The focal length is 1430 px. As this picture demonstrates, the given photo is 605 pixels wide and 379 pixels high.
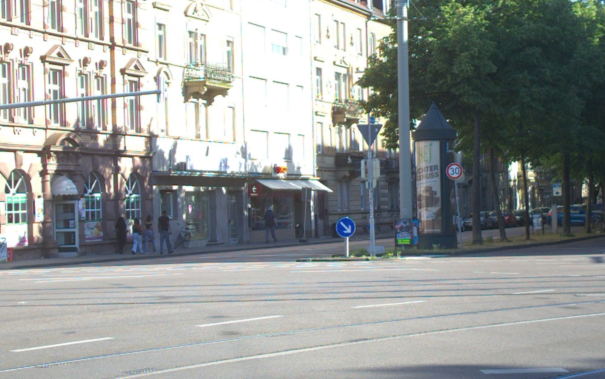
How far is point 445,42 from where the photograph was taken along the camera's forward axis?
55.3 m

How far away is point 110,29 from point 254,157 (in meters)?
13.5

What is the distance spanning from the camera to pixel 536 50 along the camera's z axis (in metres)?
56.2

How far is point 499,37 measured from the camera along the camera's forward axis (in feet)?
186

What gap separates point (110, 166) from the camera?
200 feet

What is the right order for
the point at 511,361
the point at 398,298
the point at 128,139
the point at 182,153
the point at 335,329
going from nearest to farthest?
the point at 511,361, the point at 335,329, the point at 398,298, the point at 128,139, the point at 182,153

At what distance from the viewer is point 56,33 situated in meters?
57.0

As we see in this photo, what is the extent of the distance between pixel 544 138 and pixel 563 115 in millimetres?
4763

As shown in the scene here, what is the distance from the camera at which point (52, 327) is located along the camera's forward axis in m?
17.3

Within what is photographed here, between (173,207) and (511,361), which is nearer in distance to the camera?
(511,361)

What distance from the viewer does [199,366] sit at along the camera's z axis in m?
13.1

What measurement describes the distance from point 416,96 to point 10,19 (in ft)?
51.3

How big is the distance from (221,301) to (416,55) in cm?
2898

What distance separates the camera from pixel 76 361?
1395 cm

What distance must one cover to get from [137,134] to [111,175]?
2.53m

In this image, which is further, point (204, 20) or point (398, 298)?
point (204, 20)

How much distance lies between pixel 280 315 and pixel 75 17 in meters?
42.1

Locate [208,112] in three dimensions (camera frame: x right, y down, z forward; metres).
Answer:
(-4.62, -3.75, 70.51)

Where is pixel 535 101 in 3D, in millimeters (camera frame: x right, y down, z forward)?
(9100, -3423, 56301)

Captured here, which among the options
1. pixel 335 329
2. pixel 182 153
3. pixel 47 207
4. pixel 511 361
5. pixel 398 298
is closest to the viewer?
pixel 511 361

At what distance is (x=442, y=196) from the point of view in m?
53.0

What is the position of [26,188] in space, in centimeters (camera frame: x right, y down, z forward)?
(-1068, -3, 5511)

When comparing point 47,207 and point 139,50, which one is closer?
point 47,207
